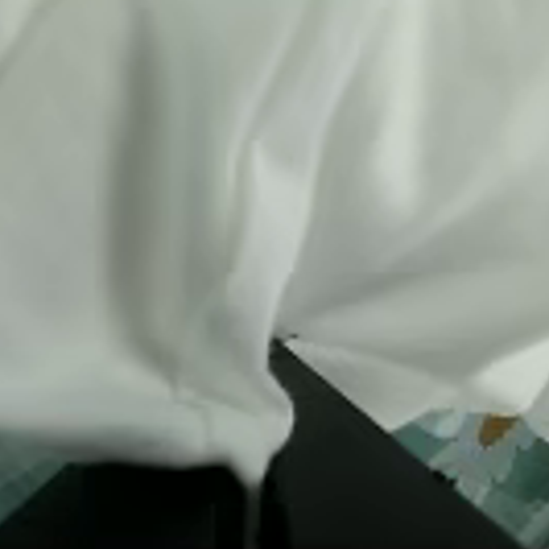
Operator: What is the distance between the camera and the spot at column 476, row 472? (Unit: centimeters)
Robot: 40.9 centimeters
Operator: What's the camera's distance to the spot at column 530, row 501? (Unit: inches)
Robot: 19.7 inches
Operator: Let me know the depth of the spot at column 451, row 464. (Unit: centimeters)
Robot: 38.0 centimeters
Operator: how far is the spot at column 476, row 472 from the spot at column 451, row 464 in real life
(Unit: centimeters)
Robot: 3.4 centimeters
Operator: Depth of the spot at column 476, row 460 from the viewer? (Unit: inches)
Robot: 15.8 inches
